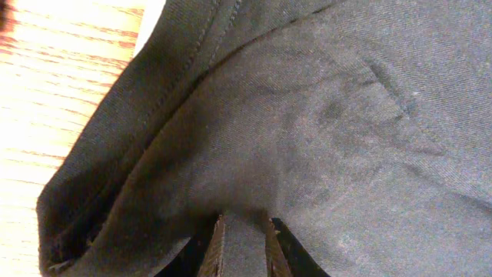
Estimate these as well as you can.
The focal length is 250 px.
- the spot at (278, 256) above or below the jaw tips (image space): Below.
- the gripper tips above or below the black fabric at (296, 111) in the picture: Below.
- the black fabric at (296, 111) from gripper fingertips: 5.3 centimetres.
